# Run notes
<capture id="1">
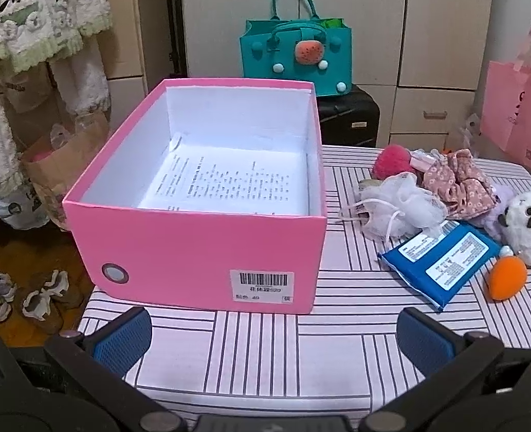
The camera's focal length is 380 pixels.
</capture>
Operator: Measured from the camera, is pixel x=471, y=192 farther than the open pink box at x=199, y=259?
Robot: Yes.
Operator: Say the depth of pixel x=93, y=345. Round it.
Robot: 10 centimeters.
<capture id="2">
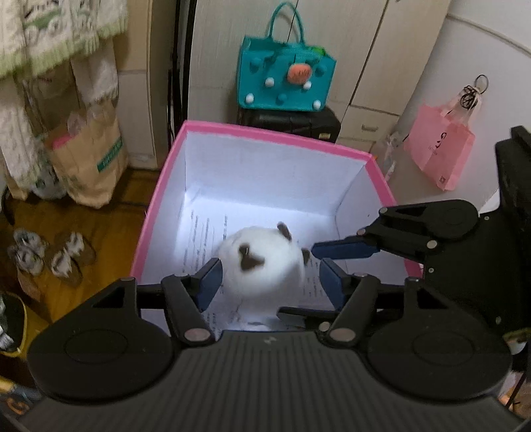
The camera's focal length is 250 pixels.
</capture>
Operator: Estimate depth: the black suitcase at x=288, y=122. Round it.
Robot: 77 centimeters.
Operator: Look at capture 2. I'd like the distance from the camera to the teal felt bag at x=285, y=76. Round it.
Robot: 67 centimeters.
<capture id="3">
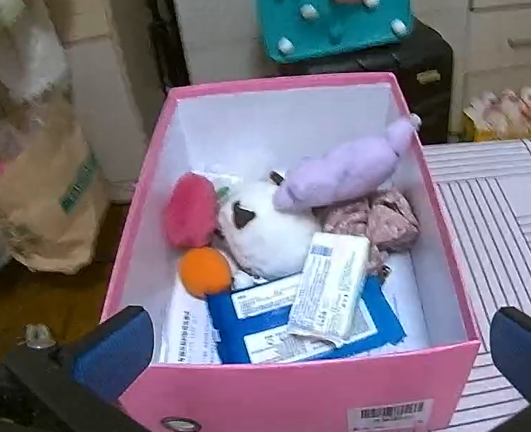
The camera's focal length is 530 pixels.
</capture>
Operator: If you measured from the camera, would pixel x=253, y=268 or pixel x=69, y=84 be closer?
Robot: Pixel x=253, y=268.
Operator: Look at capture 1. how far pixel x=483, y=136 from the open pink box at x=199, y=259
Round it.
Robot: 125 centimeters.
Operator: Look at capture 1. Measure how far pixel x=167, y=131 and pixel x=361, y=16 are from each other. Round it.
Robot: 86 centimeters.
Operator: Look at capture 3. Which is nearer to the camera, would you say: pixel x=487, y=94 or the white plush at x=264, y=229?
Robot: The white plush at x=264, y=229.
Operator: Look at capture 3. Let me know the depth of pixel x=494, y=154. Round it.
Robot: 52 centimeters.
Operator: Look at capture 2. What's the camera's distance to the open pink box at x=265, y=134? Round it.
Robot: 24 centimeters.
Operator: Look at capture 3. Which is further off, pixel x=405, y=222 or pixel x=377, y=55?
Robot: Pixel x=377, y=55.
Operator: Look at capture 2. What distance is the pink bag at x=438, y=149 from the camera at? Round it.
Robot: 82 centimeters.
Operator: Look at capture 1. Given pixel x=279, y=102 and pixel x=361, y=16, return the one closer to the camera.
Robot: Pixel x=279, y=102.
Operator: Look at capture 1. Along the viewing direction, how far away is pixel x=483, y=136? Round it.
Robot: 118 centimeters.
